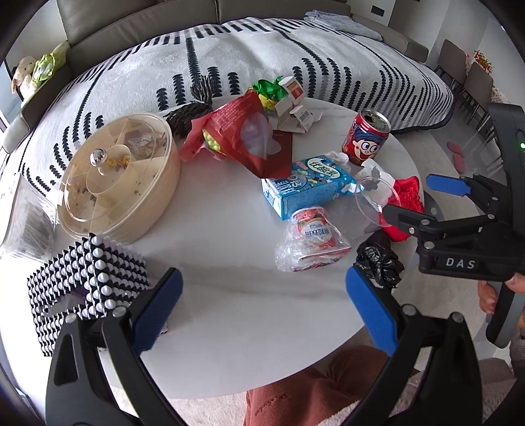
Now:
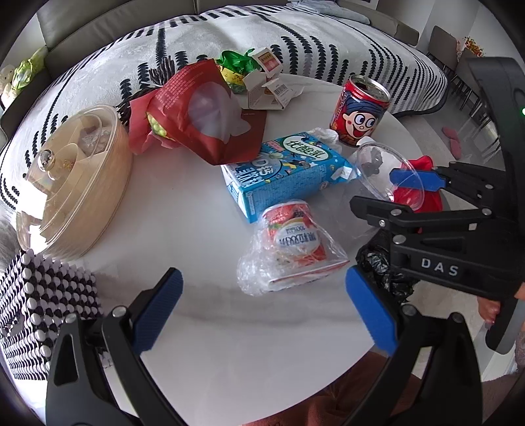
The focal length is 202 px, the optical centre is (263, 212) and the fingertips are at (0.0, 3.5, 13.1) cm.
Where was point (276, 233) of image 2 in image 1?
[303, 228]
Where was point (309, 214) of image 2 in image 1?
[325, 216]
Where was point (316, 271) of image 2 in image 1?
[329, 253]
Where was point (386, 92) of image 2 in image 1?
[388, 122]
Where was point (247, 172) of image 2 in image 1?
[283, 184]
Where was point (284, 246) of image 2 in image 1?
[309, 236]
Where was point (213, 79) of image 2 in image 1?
[258, 110]
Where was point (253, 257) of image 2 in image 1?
[288, 243]
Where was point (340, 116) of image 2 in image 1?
[350, 141]
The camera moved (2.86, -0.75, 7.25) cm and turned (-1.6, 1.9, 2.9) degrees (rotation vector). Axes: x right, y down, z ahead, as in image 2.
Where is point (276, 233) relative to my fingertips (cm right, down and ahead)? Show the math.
In image 1: (303, 228)
Lens distortion: small
With the camera's turn undone = (303, 228) rotated by (1.6, -1.9, -2.9) degrees = (297, 220)
Disparity in x = 297 - 276 = 21 px
Pixels from centre = 297 - 263 = 34 px
Depth = (focal length * move right - pixels from centre * move ahead) / disparity = (202 * 2.86 - 34 * 7.25) / 21 = (577.72 - 246.5) / 21 = 331.22 / 21 = 15.8 cm
Right of the camera = (x - centre x) * depth / focal length = (276 - 263) * 15.8 / 202 = 1.0 cm
Down from the camera = (y - centre y) * depth / focal length = (233 - 212) * 15.8 / 202 = 1.6 cm
From the fingertips = (right, down, depth) - fingertips = (1.0, 1.6, 15.8) - (0.0, 3.5, 13.1) = (1.0, -1.9, 2.7) cm
Is that point where the fingertips would close? no
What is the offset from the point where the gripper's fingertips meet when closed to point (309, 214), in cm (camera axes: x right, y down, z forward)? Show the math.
In image 1: (325, 216)
Lens distortion: small
With the camera's turn undone = (325, 216) rotated by (1.6, -1.9, -2.9) degrees = (318, 207)
Disparity in x = 318 - 309 = 9 px, too small to triangulate
Estimated depth ~ 16.4 cm
Right of the camera = (x - centre x) * depth / focal length = (309 - 263) * 16.4 / 202 = 3.7 cm
Down from the camera = (y - centre y) * depth / focal length = (214 - 212) * 16.4 / 202 = 0.2 cm
From the fingertips = (right, down, depth) - fingertips = (3.7, 0.2, 16.4) - (0.0, 3.5, 13.1) = (3.7, -3.3, 3.3) cm
Is that point where the fingertips would close? no
